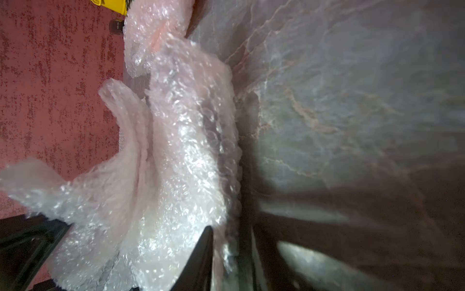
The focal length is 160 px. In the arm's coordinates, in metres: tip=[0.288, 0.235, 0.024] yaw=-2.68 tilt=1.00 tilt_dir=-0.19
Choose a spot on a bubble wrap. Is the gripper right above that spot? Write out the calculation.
Bubble wrap: at (155, 17)
Spot straight below the gripper: (230, 235)
Offset right in the picture ~ -0.068 m
Offset up in the picture ~ 0.153 m
Picture right, in the arm's axes = (cos(yaw), sin(yaw)) = (cos(-2.68), sin(-2.68)) = (-0.895, -0.445)
Picture up, in the arm's axes = (-sin(yaw), cos(yaw)) = (0.445, -0.895)
Move = offset right * picture right + offset up * picture up = -0.068 * (-0.895, -0.445) + 0.153 * (0.445, -0.895) = (0.129, -0.107) m
New position = tip + move = (0.288, 0.235) + (0.129, -0.107) = (0.417, 0.128) m
Distance to move = sqrt(0.129**2 + (-0.107)**2) = 0.168 m
Lined up (within 0.02 m)? 0.168 >= 0.02, so no
